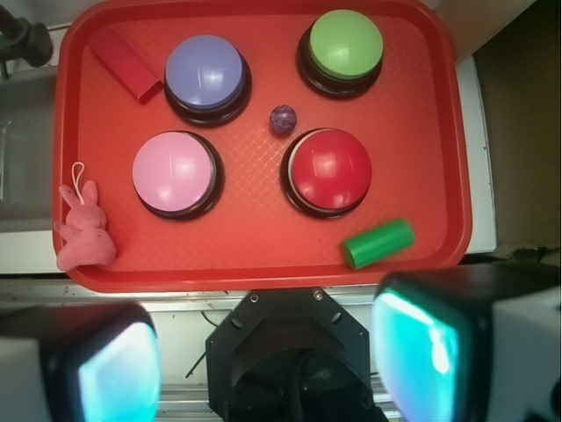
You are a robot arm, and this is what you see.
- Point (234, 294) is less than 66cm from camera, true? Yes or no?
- yes
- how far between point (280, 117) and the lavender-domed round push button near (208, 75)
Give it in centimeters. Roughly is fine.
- about 8cm
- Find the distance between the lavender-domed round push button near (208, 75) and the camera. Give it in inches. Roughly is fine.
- about 10in
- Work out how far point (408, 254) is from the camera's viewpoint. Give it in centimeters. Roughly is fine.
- about 29cm
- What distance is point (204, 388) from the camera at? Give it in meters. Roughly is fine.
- about 0.27m
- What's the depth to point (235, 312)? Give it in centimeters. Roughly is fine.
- about 27cm
